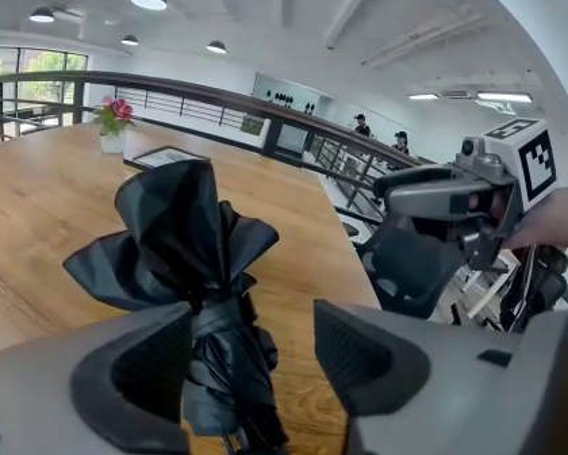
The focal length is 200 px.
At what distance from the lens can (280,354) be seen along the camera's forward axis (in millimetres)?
196

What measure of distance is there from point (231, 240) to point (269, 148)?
0.860 m

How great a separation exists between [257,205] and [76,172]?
405 millimetres

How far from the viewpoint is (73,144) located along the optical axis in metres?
0.357

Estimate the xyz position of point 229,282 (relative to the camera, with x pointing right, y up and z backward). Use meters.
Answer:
(-0.043, -0.045, -0.158)

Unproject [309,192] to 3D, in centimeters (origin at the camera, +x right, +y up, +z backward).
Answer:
(8.2, 11.1, -65.5)

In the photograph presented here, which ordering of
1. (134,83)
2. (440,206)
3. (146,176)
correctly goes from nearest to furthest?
(146,176) < (440,206) < (134,83)

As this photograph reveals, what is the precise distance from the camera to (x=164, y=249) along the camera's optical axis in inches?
4.96

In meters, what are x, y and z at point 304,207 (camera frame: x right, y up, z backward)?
(0.056, 0.051, -0.534)

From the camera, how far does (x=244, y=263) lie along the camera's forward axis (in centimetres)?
16.9

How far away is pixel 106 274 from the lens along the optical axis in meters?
0.118

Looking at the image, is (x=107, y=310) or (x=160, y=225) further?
(x=107, y=310)

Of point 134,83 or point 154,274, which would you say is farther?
point 134,83

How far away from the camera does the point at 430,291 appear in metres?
0.788

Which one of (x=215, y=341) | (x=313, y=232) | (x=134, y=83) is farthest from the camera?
(x=134, y=83)

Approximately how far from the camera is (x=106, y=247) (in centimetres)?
13.0

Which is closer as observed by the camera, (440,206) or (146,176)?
(146,176)

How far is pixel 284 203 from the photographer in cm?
51.1

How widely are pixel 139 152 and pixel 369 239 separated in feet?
3.503

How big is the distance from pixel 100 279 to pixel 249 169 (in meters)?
0.583

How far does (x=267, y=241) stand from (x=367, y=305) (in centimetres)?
21.8

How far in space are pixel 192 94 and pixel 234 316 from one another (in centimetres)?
103.0

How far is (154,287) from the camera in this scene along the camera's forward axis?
13.0 centimetres
